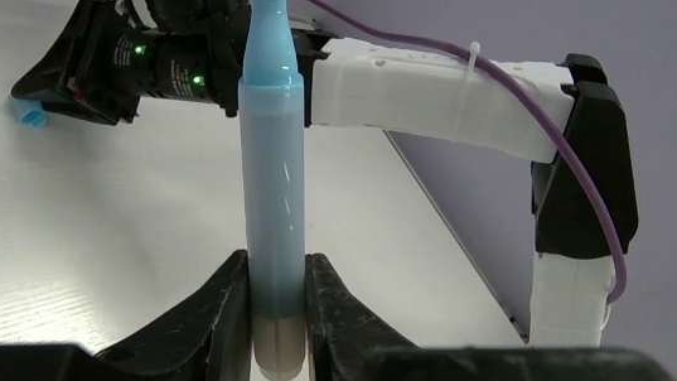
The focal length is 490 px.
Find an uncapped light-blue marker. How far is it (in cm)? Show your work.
Pixel: (270, 152)
Opposite edges: (244, 168), (303, 167)
Span in pixels = sqrt((303 - 244)^2 + (168 - 167)^2) = 59 px
True span ≈ 1.3 cm
Depth = focal length * true span / span in pixels = 490 * 1.3 / 59 = 10.8 cm
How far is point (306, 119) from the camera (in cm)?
37.9
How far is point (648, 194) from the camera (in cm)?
68.5
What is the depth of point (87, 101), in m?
0.424
